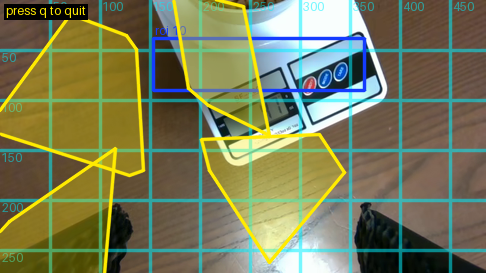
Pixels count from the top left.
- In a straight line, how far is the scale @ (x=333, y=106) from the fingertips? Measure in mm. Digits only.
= 148
